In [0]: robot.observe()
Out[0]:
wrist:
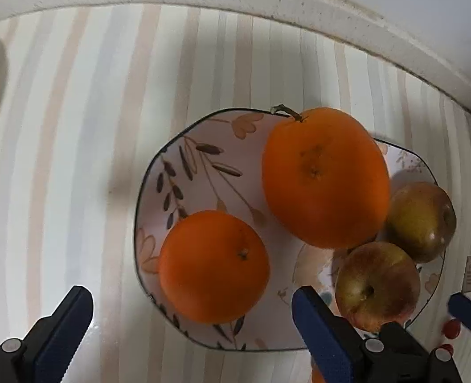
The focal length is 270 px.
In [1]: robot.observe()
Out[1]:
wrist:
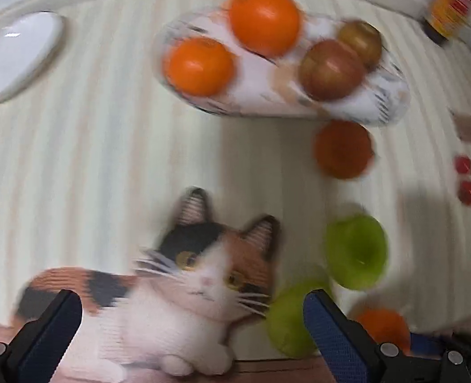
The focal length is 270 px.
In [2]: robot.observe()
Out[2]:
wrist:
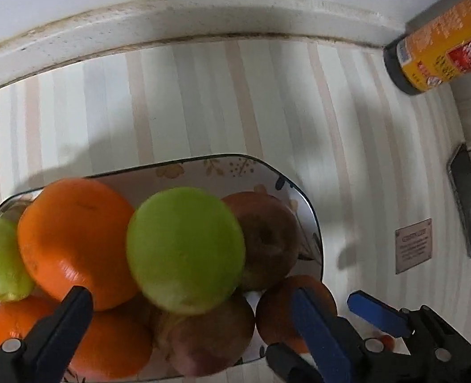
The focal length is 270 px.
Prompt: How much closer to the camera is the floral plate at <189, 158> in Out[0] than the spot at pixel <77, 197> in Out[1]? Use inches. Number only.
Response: 2.3

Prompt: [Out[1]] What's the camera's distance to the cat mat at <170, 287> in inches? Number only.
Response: 8.3

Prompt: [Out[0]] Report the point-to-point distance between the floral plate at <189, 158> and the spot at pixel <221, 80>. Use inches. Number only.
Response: 2.9

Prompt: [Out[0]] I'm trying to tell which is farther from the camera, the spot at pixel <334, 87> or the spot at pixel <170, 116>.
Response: spot at pixel <334, 87>

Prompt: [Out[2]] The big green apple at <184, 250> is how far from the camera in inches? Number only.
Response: 4.2

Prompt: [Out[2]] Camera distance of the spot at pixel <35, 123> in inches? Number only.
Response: 6.9

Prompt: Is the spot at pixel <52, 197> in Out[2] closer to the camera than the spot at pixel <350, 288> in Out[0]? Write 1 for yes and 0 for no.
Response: 1

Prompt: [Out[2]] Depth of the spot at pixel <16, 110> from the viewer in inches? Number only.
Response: 6.7

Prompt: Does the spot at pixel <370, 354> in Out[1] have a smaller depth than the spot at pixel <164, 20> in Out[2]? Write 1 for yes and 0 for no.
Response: 1

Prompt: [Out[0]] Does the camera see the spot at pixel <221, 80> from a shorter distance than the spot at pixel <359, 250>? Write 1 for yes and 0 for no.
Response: 0

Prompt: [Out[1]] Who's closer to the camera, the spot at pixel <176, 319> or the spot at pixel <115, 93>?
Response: spot at pixel <176, 319>

